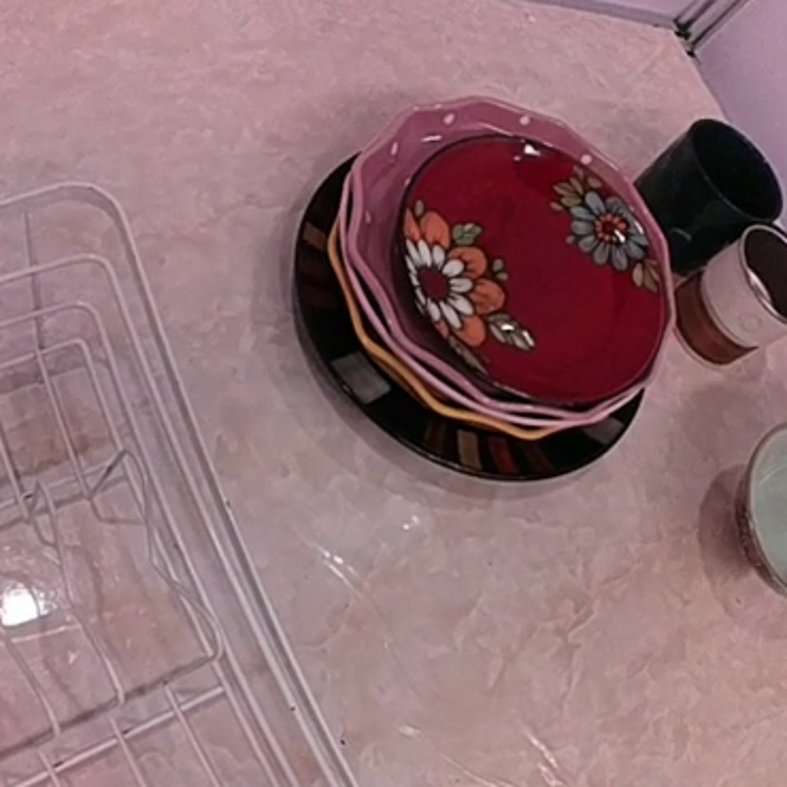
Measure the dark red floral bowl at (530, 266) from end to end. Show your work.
Real span ≈ 15.8 cm
Opposite edges: (433, 157), (635, 384)
Span in the image = √((635 - 433)² + (384 - 157)²) = 304 px
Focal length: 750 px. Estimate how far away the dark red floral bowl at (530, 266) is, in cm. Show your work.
Depth = focal length × real span / span in the image = 750 × 15.8 / 304 = 39.0 cm
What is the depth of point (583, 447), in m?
0.412
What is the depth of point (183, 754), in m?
0.303
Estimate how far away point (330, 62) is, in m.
0.437
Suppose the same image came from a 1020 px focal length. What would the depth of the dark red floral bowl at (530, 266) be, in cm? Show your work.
Depth = focal length × real span / span in the image = 1020 × 15.8 / 304 = 53.0 cm
